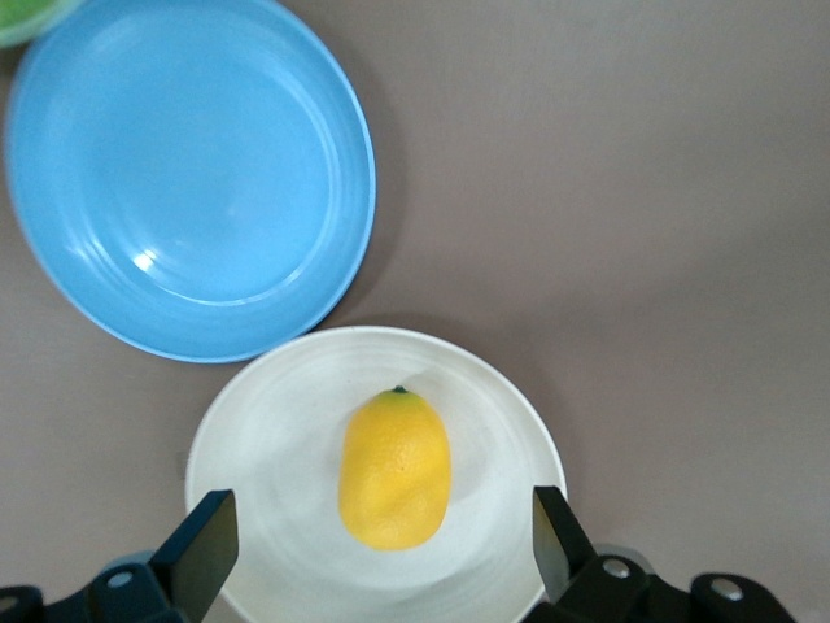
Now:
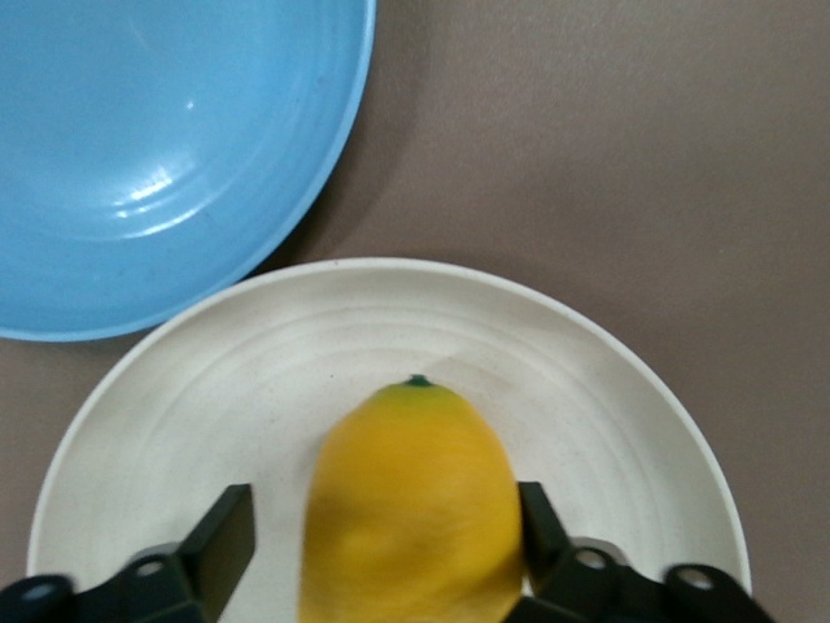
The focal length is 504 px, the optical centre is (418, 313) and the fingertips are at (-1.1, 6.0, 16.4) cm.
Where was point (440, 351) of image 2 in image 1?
[410, 369]
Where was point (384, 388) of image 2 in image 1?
[381, 393]
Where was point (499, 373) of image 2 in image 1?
[443, 383]
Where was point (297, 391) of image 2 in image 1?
[330, 389]
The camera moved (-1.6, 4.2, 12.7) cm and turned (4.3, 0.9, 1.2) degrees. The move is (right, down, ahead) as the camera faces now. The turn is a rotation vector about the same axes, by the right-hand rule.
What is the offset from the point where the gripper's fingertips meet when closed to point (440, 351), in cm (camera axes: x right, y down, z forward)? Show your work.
Same point in image 1: (410, 369)
Lens distortion: small
Without the rotation = (410, 369) rotated by (-4.3, -0.9, -1.2) degrees = (404, 408)
Disparity in y = 408 - 351 = 57 px
Pixels from centre = 408 - 313 = 95 px
Depth = (focal length * move down - pixels from centre * move ahead) / disparity = (504 * 4.2 - 95 * 12.7) / 57 = (2116.8 - 1206.5) / 57 = 910.3 / 57 = 16.0 cm
Right of the camera = (x - centre x) * depth / focal length = (440 - 418) * 16.0 / 504 = 0.7 cm
Down from the camera = (y - centre y) * depth / focal length = (351 - 313) * 16.0 / 504 = 1.2 cm
Offset = (right, down, depth) - fingertips = (0.7, 1.2, 16.0) - (-1.1, 6.0, 16.4) = (1.8, -4.8, -0.4) cm
Between the fingers? no
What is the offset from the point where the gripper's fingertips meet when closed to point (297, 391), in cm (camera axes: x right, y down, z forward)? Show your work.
Same point in image 1: (330, 389)
Lens distortion: small
Without the rotation = (330, 389) rotated by (-4.3, -0.9, -1.2) degrees = (323, 430)
Disparity in y = 430 - 391 = 39 px
Pixels from centre = 430 - 313 = 117 px
Depth = (focal length * move down - pixels from centre * move ahead) / disparity = (504 * 4.2 - 117 * 12.7) / 39 = (2116.8 - 1485.9) / 39 = 630.9 / 39 = 16.2 cm
Right of the camera = (x - centre x) * depth / focal length = (297 - 418) * 16.2 / 504 = -3.9 cm
Down from the camera = (y - centre y) * depth / focal length = (391 - 313) * 16.2 / 504 = 2.5 cm
Offset = (right, down, depth) - fingertips = (-3.9, 2.5, 16.2) - (-1.1, 6.0, 16.4) = (-2.8, -3.5, -0.2) cm
Between the fingers? no
